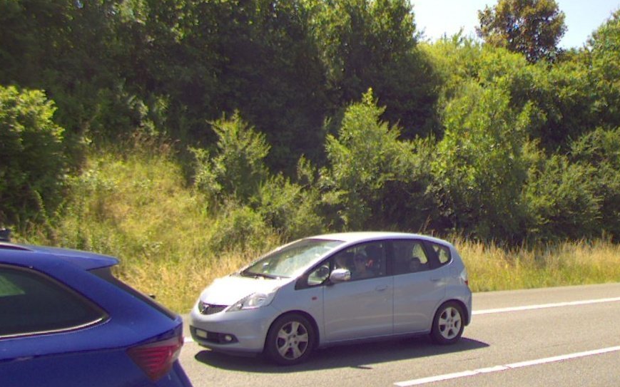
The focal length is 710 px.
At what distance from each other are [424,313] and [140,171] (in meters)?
14.3

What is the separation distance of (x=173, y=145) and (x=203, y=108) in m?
3.46

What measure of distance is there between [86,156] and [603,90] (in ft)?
75.7

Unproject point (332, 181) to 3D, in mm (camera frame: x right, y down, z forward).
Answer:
(709, -334, 21286)

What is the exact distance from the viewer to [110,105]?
23519 mm

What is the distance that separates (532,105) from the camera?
95.7 ft

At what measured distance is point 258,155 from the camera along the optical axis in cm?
2144

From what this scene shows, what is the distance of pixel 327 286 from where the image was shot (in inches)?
329

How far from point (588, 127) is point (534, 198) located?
976cm

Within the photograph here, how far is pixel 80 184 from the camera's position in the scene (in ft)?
54.8

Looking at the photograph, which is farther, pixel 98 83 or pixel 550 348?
pixel 98 83

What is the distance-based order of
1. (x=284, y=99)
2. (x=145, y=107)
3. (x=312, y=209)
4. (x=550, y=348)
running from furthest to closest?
(x=284, y=99) → (x=145, y=107) → (x=312, y=209) → (x=550, y=348)

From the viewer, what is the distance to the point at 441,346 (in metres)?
9.11

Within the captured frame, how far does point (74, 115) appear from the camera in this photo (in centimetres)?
2291

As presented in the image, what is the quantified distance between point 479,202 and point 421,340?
14403 millimetres

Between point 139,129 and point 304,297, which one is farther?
point 139,129

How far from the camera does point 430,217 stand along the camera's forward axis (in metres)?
24.3

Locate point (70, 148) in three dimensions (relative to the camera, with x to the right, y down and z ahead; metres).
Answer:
(-6.73, -1.20, 21.21)

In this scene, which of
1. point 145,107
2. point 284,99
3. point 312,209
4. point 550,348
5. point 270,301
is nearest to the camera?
point 270,301

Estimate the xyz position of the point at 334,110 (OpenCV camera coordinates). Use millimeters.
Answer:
(1049, -3214, 28963)

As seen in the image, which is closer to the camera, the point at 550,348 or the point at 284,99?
the point at 550,348

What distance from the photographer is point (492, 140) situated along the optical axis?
2322 cm

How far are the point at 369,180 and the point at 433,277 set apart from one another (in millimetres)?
13205
